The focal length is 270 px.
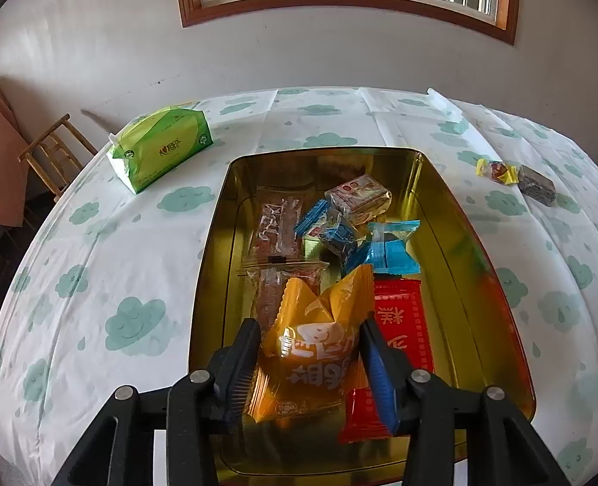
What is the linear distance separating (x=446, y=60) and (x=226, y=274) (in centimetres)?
132.6

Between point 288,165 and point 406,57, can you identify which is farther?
point 406,57

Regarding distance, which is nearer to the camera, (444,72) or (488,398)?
(488,398)

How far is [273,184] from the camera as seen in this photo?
0.25 metres

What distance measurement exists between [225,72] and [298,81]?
0.34 metres

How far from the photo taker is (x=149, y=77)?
971 millimetres

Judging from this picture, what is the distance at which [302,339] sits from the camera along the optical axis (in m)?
0.10

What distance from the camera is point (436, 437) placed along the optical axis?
0.148 feet

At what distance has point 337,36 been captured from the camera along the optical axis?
2.839 feet

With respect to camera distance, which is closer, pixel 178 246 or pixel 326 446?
pixel 326 446

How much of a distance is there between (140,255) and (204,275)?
12.8cm

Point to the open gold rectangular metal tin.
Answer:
[461,224]

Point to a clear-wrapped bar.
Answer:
(276,280)

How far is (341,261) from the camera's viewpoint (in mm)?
194

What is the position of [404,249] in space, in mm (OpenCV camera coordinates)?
(75, 4, 177)

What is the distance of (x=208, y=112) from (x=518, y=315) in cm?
56.2

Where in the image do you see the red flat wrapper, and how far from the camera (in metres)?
(401, 332), 0.149 metres

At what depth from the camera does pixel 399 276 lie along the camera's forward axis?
179 mm

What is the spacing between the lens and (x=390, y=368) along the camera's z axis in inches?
3.03

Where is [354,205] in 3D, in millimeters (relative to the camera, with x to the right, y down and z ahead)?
(44, -31, 210)
